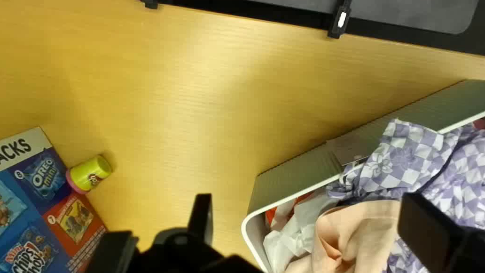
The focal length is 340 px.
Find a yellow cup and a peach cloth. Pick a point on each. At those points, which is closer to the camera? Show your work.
Yellow cup: pixel (89, 173), depth ≈ 56.3 cm
Peach cloth: pixel (364, 235), depth ≈ 37.1 cm
Depths: 37.1 < 56.3
Closer: peach cloth
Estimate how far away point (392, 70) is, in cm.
50.9
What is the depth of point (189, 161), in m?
0.582
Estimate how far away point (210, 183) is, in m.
0.592
